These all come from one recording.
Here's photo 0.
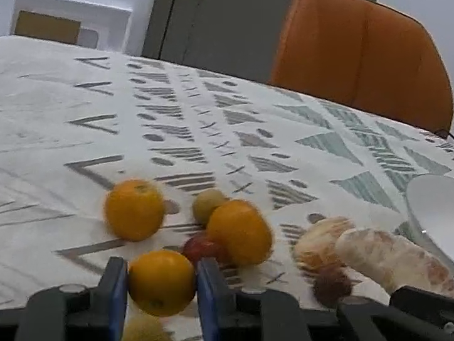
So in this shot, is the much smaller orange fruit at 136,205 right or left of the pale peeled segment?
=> Left.
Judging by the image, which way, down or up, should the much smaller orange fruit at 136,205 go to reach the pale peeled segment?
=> Down.
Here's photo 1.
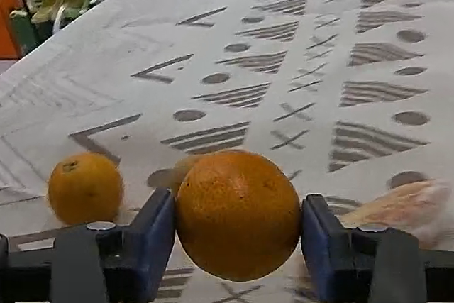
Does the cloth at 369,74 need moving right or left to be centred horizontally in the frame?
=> Left.
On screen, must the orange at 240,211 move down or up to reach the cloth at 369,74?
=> Up.
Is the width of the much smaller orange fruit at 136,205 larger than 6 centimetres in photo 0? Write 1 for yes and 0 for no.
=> 0
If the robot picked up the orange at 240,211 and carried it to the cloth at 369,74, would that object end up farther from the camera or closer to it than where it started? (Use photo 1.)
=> Farther.
